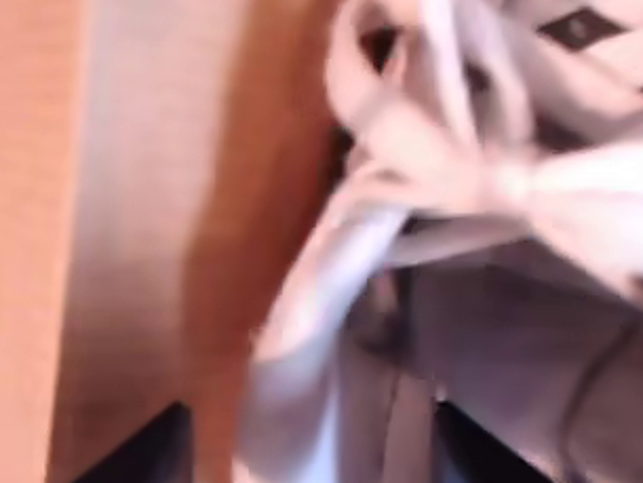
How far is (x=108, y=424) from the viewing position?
13.1cm

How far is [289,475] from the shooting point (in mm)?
129

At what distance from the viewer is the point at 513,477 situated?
0.107 metres

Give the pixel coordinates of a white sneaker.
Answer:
(620, 209)

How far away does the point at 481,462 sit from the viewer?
11.2cm

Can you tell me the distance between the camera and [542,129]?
119 mm

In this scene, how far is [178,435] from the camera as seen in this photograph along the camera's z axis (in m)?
0.119
